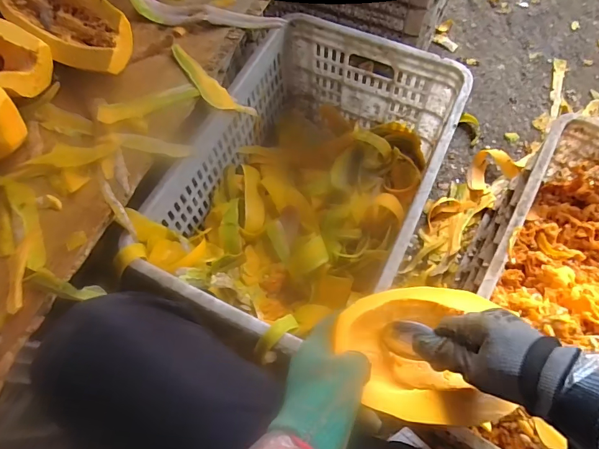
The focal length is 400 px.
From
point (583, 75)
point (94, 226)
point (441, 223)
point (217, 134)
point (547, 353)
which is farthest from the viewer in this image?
point (583, 75)

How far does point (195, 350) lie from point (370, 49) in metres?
0.607

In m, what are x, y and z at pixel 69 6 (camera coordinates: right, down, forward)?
(-0.339, -0.321, 0.595)

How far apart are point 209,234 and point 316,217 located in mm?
205

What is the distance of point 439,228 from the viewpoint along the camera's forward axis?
865 millimetres

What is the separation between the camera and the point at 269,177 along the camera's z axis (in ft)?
2.704

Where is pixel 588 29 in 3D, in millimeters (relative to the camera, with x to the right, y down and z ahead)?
(778, -526, 1071)

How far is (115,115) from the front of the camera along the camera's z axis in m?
0.571

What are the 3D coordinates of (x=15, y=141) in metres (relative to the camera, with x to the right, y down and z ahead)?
(-0.373, -0.109, 0.534)

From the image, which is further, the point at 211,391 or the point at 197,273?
the point at 197,273

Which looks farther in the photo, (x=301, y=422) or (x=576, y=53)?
(x=576, y=53)

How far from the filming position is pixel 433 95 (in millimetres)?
746

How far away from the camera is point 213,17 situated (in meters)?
0.620

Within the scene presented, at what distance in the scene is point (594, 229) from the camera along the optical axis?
66.2cm

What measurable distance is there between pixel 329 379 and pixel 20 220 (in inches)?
17.47

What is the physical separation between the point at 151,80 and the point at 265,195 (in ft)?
0.966

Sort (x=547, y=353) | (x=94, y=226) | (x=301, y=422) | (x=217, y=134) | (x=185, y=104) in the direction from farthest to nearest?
(x=217, y=134)
(x=185, y=104)
(x=94, y=226)
(x=547, y=353)
(x=301, y=422)

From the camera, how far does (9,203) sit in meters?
0.529

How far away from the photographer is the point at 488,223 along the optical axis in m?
0.858

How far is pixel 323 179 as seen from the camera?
0.802 metres

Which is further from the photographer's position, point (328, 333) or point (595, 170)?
point (595, 170)

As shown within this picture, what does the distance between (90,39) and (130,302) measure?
17.19 inches

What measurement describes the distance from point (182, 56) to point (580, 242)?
0.708 meters
